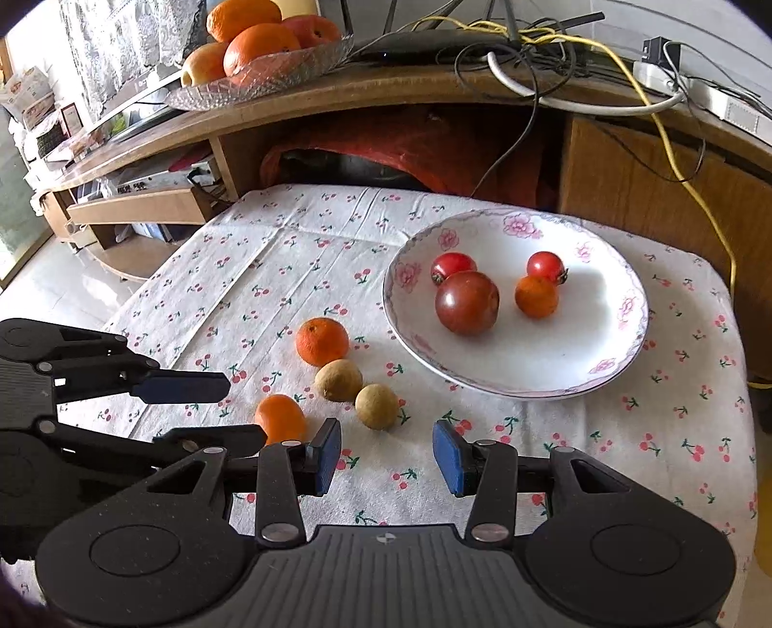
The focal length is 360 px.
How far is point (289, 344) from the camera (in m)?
0.262
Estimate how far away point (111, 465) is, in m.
0.097
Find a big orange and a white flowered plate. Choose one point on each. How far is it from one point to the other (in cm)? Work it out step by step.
Big orange: at (323, 338), depth ≈ 22.7 cm
White flowered plate: at (567, 354), depth ≈ 21.2 cm
Gap across the image ≈ 15.8 cm
Depth gap = 22.7 − 21.2 = 1.5 cm
Straight-line distance = √(gap across the image² + depth gap²) = √(15.8² + 1.5²) = 15.9 cm
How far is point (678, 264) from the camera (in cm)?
24.3
